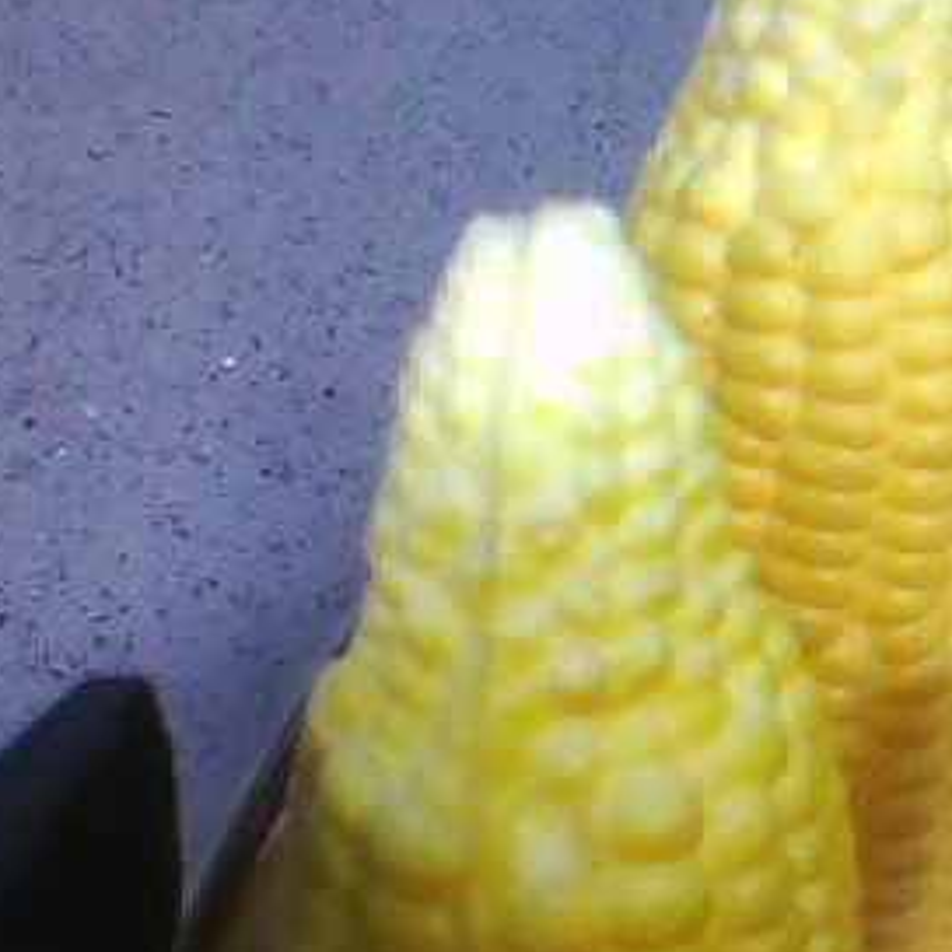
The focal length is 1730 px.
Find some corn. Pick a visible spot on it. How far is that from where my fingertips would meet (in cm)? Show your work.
Where the fingertips would meet: pixel (610, 774), depth ≈ 12.0 cm
Corn: pixel (565, 883), depth ≈ 10.9 cm
Forward = object depth - fingertip depth = 10.9 - 12.0 = -1.1 cm
Right of the fingertips ≈ -0.3 cm
Down from the fingertips ≈ 0.4 cm
Total distance = √(forward² + right² + down²) = √((-1.1)² + (-0.3)² + 0.4²) = 1.2 cm
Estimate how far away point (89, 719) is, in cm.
10.6
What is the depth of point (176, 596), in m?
0.307
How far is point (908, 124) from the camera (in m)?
0.140
